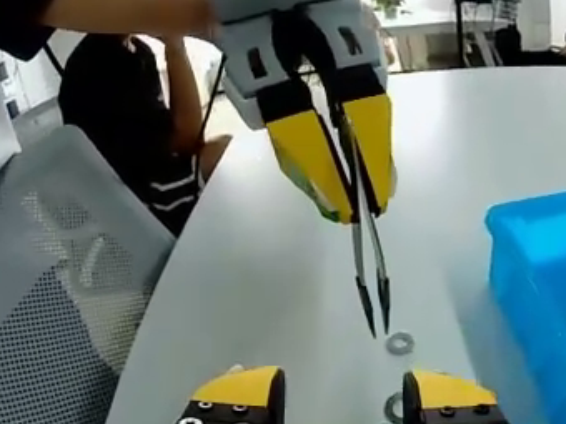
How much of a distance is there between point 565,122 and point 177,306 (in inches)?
19.71

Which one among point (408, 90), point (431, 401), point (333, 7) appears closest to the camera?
point (431, 401)

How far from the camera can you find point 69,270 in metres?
0.25

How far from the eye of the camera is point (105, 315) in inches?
10.05

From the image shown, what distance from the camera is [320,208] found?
13.2cm

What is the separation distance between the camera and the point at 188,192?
0.79 m

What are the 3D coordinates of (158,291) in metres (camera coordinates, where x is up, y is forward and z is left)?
(-0.064, 0.273, 0.104)

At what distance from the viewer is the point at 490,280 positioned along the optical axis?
190 millimetres

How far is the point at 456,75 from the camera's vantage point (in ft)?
2.01

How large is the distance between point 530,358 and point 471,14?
215.8 centimetres

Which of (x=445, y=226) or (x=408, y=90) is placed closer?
(x=445, y=226)

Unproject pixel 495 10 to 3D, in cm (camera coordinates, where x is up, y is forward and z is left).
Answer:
(124.2, 158.1, -121.5)

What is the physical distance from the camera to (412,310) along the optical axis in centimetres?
19.6

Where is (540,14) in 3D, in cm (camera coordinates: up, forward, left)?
(242.2, 285.0, -291.4)

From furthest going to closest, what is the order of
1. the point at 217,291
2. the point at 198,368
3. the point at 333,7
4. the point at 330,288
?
the point at 217,291, the point at 330,288, the point at 198,368, the point at 333,7

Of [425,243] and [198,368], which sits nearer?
[198,368]

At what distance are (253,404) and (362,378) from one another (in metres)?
0.10

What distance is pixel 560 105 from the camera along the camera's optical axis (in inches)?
15.62

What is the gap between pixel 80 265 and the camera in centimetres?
25.7

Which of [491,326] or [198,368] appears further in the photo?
[198,368]

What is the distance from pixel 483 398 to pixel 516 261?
0.10 metres

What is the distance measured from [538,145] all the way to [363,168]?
32.2cm

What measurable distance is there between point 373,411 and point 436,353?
4.8 centimetres
